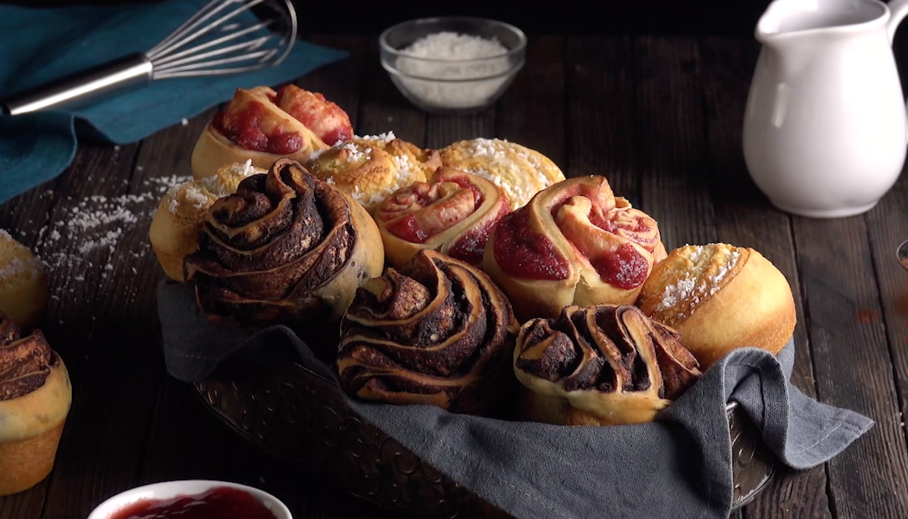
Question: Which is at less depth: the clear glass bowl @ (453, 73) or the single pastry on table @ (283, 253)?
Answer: the single pastry on table

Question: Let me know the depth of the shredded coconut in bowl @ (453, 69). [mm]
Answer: 1154 mm

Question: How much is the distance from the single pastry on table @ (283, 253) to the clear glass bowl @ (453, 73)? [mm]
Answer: 406 mm

